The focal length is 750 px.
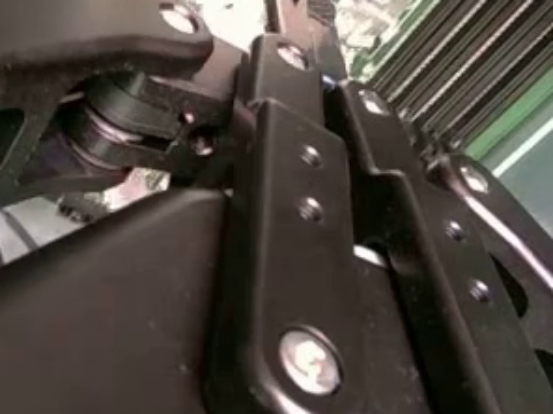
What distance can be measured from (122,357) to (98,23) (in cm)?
5.5

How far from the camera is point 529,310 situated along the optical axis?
0.12 meters

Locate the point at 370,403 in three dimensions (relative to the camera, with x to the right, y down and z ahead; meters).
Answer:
(0.010, 0.021, 0.080)

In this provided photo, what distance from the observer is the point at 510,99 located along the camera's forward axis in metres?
0.21

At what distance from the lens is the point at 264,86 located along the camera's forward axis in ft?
0.39

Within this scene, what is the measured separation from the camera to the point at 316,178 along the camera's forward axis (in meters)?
0.10

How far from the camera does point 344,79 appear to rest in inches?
5.66

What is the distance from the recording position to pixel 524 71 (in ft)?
0.67

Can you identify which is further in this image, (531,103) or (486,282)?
(531,103)

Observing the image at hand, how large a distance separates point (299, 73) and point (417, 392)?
65 millimetres

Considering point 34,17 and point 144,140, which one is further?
point 144,140

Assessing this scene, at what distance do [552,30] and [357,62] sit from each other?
0.05m

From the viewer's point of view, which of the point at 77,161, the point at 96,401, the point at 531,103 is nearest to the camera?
the point at 96,401

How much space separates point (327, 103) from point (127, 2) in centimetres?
4.2

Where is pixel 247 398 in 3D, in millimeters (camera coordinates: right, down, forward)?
(-3, 17, 66)

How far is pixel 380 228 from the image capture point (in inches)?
4.27

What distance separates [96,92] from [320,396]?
66 mm

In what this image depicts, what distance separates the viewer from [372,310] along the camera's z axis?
0.308 ft

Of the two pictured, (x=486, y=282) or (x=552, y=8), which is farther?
(x=552, y=8)

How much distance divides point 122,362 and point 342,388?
2.1cm

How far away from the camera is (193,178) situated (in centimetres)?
12.3

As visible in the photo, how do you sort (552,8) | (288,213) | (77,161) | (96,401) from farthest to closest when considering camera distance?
(552,8) → (77,161) → (288,213) → (96,401)

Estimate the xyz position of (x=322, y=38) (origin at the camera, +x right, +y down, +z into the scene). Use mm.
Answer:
(9, -35, 152)
